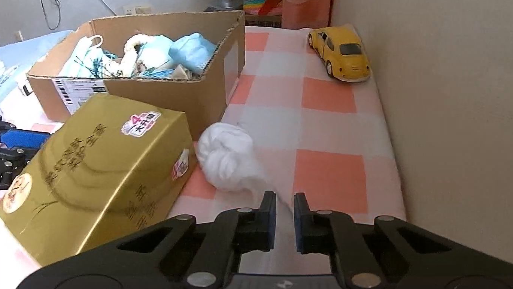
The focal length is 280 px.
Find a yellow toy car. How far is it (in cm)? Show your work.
Location: (336, 45)
Edge pixels: (323, 61), (362, 46)
Apparent span = √((362 - 323)² + (61 - 46)²) = 42 px
Real span ≈ 4.9 cm
Depth = focal length · real span / apparent span = 280 · 4.9 / 42 = 32.7 cm
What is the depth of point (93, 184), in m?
0.124
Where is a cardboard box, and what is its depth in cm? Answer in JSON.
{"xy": [110, 175], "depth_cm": 12.9}
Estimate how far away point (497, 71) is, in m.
0.104
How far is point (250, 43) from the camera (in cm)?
37.0
